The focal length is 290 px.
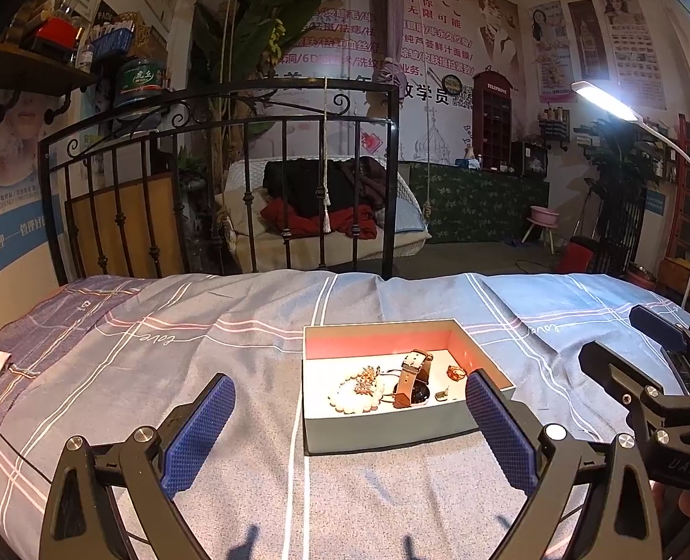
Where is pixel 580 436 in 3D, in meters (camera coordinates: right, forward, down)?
(0.244, 0.191, 0.160)

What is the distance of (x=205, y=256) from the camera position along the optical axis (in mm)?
1867

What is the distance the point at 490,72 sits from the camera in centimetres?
233.0

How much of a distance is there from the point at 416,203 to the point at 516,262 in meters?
1.115

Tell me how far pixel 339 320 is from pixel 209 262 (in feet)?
5.608

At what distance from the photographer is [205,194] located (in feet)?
6.344

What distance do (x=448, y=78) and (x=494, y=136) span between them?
80.5 cm

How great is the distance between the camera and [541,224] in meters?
2.420

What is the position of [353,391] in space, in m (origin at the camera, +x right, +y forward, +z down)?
(0.009, 0.300, 0.122)

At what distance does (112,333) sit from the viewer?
36.2 cm

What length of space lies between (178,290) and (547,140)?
3.703m

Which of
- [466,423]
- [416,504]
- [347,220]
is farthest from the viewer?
[347,220]

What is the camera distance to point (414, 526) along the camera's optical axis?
0.148 meters

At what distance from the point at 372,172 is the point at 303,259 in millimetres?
790

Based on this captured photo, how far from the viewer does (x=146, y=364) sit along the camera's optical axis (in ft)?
1.012

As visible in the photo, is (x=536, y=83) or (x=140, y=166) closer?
(x=140, y=166)

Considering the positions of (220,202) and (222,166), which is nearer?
(220,202)

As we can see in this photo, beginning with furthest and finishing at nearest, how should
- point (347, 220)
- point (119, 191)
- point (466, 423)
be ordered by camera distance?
point (347, 220), point (119, 191), point (466, 423)

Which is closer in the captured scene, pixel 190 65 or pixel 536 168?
pixel 190 65

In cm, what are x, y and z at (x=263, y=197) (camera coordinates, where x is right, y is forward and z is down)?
(-47.0, 159.0, -47.8)

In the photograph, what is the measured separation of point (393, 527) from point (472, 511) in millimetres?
63

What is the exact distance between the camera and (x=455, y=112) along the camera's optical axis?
2528mm

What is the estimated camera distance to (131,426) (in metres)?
0.210
